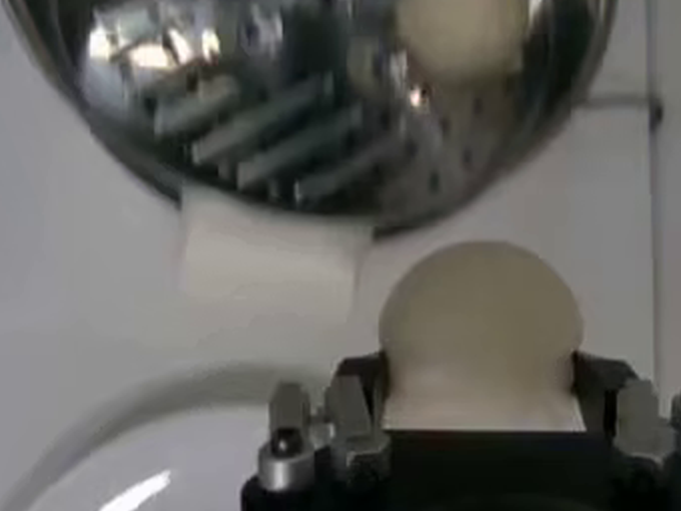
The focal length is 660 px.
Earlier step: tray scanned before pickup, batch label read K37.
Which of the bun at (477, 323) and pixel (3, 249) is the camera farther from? pixel (3, 249)
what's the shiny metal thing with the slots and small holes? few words a metal steamer basket
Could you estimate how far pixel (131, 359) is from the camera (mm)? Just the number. 496
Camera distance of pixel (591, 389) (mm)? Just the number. 203
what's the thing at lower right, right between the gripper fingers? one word Bun
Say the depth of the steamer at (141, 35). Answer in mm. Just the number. 384
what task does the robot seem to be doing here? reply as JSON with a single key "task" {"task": "moving buns between a steamer and a plate"}
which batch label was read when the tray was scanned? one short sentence The batch label was K37.
